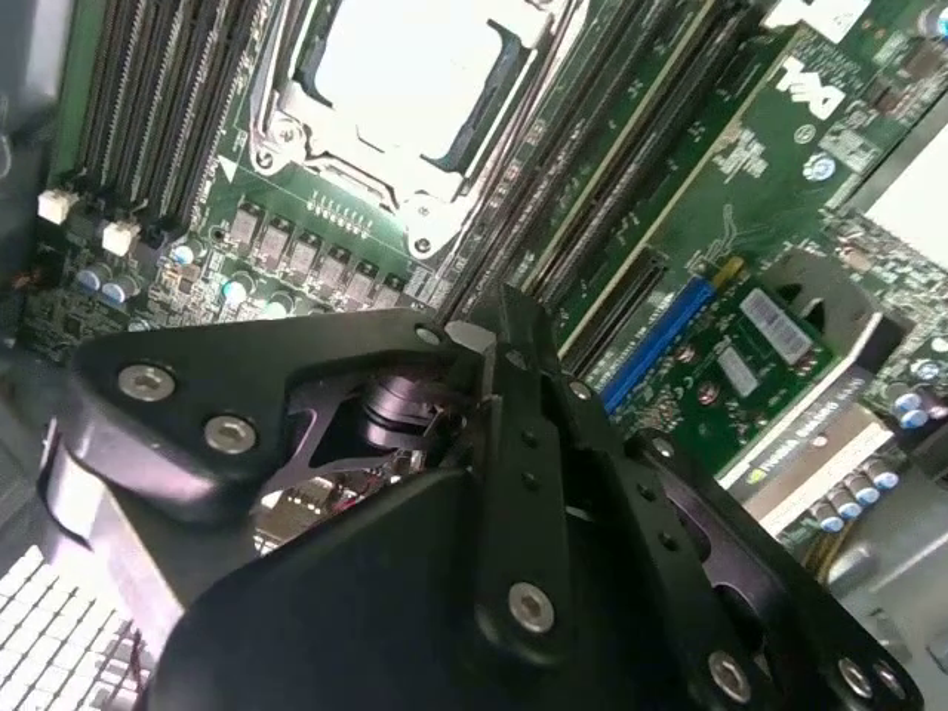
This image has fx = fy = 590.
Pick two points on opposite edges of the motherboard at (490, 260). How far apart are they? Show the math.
Physical size ≈ 30.5 cm
Edge pixels: (34, 260), (929, 260)
Apparent size = 929 − 34 = 895 px
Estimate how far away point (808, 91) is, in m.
0.166
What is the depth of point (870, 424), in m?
0.203
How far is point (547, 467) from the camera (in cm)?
9.0
